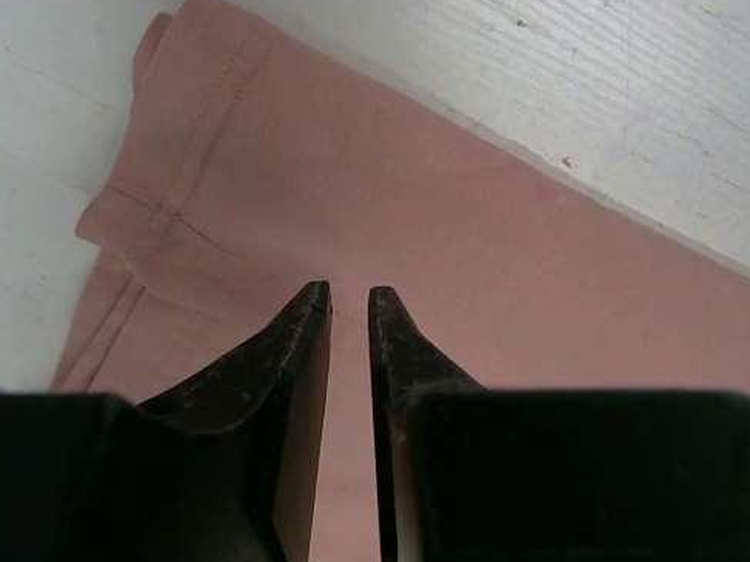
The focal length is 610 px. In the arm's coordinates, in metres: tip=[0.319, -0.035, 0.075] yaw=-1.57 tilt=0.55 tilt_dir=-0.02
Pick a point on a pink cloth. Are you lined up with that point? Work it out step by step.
Pink cloth: at (274, 170)
Going straight down, the gripper lands at: (354, 220)
Gap right in the image ≈ -0.025 m
Gap up in the image ≈ 0.018 m
Image right, in the arm's axes = (cos(yaw), sin(yaw)) = (cos(-1.57), sin(-1.57)) = (0.001, -1.000)
Image up, in the arm's axes = (-sin(yaw), cos(yaw)) = (1.000, 0.001)
Move = gap right * image right + gap up * image up = -0.025 * (0.001, -1.000) + 0.018 * (1.000, 0.001) = (0.018, 0.025) m
Target = tip + move = (0.319, -0.035) + (0.018, 0.025) = (0.337, -0.010) m
Length of the move = sqrt(0.018^2 + 0.025^2) = 0.031 m
Lined up (within 0.02 m)? 0.031 >= 0.02, so no
